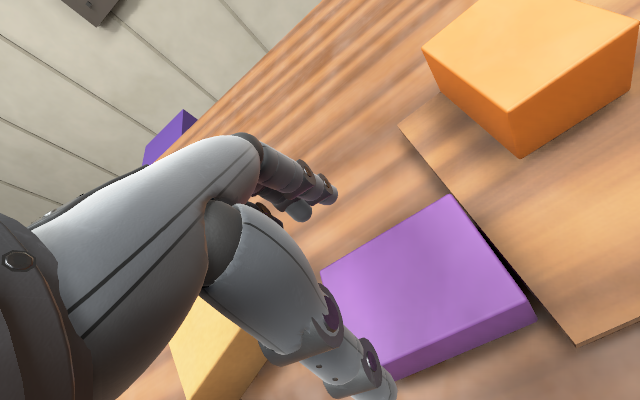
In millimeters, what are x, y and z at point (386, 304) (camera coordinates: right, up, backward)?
(38, -59, -177)

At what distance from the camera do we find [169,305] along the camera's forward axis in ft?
0.21

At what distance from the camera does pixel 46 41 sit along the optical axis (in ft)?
6.99

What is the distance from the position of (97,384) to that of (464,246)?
0.16 m

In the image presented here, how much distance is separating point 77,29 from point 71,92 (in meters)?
0.49

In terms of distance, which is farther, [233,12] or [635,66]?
[233,12]

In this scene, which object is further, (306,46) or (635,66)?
(306,46)

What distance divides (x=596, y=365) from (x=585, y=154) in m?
0.11

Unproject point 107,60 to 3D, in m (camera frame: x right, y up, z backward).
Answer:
(-1.560, 1.024, -2.301)

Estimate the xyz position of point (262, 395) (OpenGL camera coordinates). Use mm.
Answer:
(-47, -159, -256)

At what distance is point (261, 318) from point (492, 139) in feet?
0.68

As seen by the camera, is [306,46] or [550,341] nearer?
[550,341]

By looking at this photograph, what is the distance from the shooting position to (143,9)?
215.0 cm

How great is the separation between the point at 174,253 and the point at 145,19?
2.75 metres

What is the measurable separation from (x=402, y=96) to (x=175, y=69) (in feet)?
8.60

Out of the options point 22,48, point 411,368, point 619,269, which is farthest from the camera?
point 22,48

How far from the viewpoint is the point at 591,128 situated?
189mm

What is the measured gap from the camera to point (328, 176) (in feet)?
1.08

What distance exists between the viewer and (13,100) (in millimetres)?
2318

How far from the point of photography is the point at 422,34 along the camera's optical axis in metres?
0.35

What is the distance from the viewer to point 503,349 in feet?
0.58

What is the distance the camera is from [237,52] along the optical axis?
98.34 inches

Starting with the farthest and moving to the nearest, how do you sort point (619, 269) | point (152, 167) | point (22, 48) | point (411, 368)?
1. point (22, 48)
2. point (411, 368)
3. point (619, 269)
4. point (152, 167)
